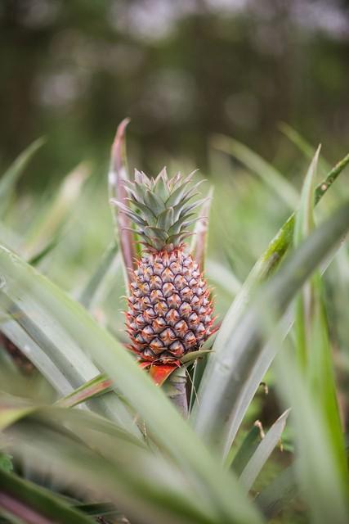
Is the point at x=187, y=344 in excess of 60 cm from the lens?
A. No B. Yes
B. Yes
What distance separates the point at x=321, y=447 from the green leaf near x=121, y=195?
A. 49.8 cm B. 28.9 cm
A. 49.8 cm
Determine whether the pineapple near x=165, y=272 is positioned farther from the camera than the green leaf near x=121, y=195.
A. Yes B. No
B. No
